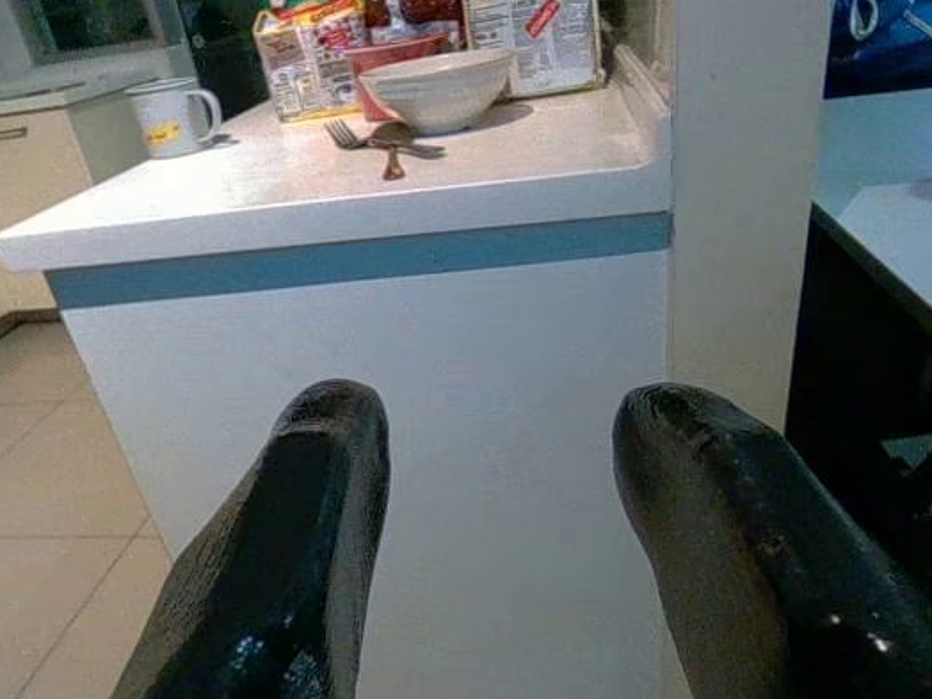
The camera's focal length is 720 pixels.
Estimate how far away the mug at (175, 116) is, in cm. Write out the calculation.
Real size ≈ 9.3 cm
Endpoints: (140, 125), (220, 105)
Size in the image = √((220 - 140)² + (125 - 105)²) = 82 px
Depth = focal length · real size / size in the image = 720 · 9.3 / 82 = 81.7 cm
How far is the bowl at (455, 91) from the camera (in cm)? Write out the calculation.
Real size ≈ 12.0 cm
Endpoints: (383, 105), (505, 82)
Size in the image = √((505 - 383)² + (105 - 82)²) = 124 px
Depth = focal length · real size / size in the image = 720 · 12.0 / 124 = 69.7 cm
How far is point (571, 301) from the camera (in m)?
0.567
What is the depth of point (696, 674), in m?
0.081
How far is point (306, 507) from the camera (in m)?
0.067
